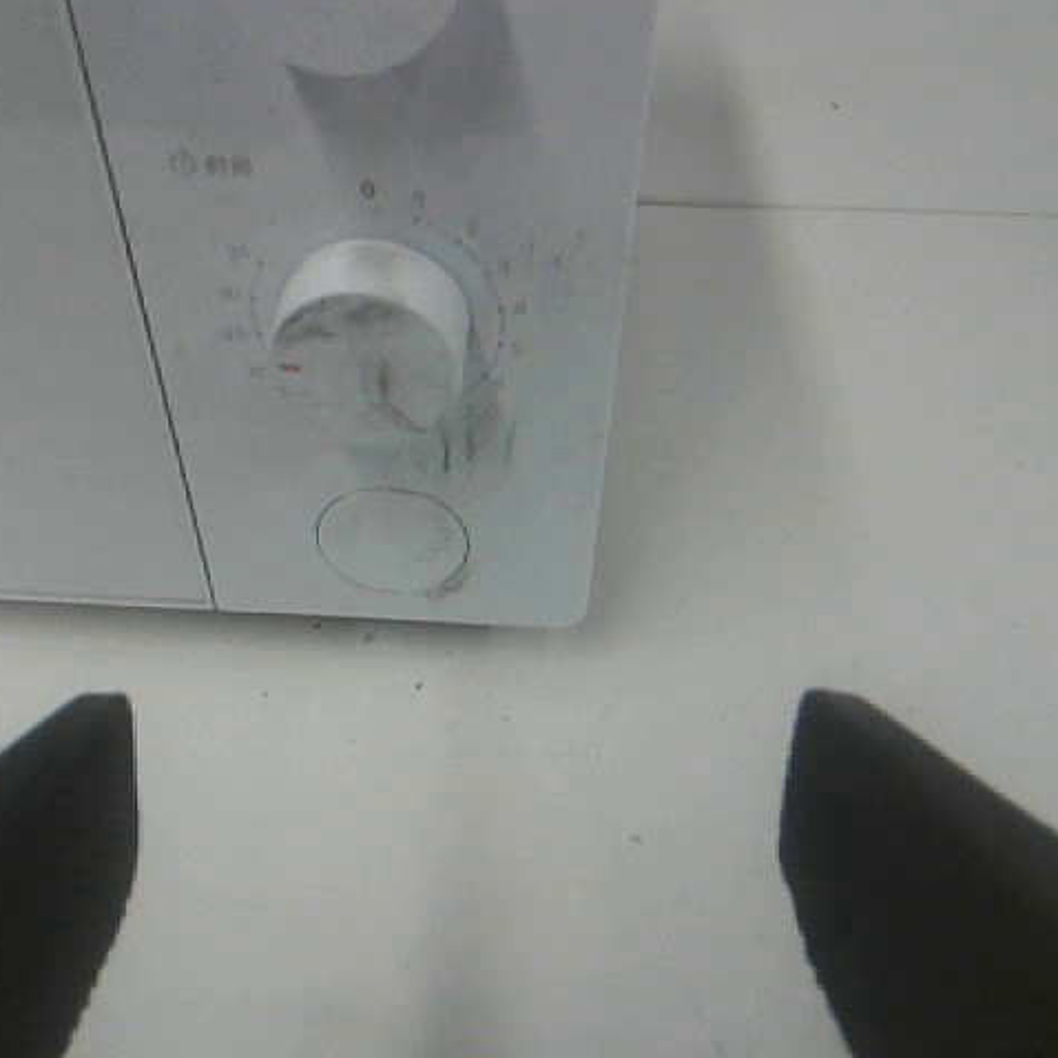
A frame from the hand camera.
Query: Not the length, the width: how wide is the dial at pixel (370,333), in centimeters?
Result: 3.5
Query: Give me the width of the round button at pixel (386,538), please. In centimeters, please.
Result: 3.5
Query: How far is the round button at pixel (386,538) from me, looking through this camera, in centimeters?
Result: 25.6
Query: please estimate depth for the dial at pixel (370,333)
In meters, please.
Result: 0.196
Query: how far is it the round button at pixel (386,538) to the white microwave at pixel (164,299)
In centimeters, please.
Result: 7.5
